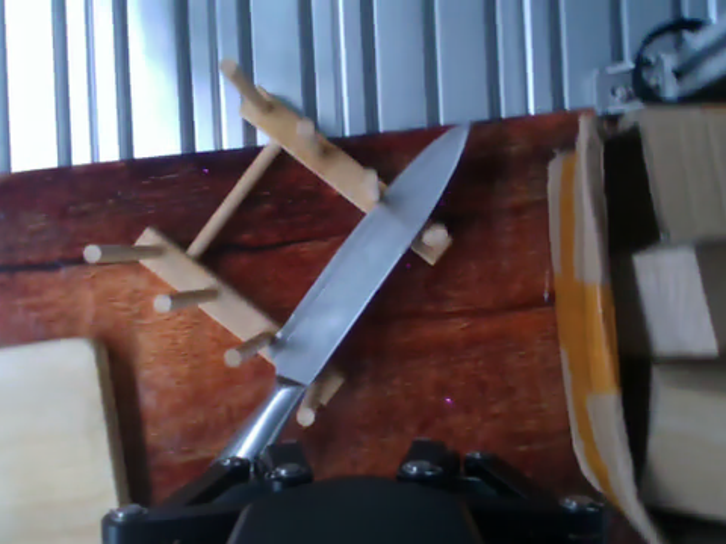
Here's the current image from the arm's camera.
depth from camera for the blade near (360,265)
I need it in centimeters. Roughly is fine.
42 cm.
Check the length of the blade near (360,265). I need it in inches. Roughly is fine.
7 in.
